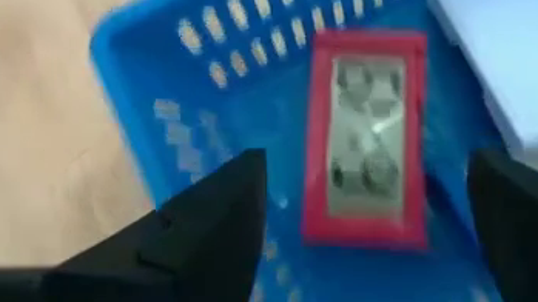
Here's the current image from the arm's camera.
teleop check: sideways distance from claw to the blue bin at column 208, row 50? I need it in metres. Approximately 0.040 m to the left.
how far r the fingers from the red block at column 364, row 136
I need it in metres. About 0.027 m.
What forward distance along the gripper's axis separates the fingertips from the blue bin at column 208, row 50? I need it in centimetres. Close to 3.3 cm.
